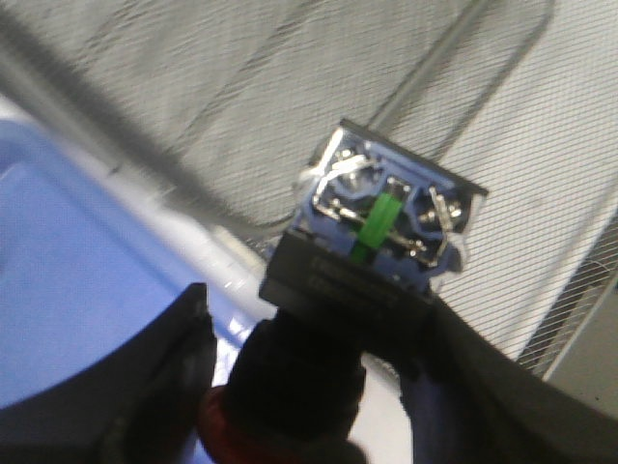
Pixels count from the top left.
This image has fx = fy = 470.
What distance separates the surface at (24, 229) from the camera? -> around 0.339 m
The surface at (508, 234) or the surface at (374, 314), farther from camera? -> the surface at (508, 234)
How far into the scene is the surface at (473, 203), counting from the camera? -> around 0.114 m
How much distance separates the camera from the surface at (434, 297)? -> around 0.110 m
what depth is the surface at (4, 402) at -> around 0.324 m
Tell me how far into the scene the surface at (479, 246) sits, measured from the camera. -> around 0.342 m
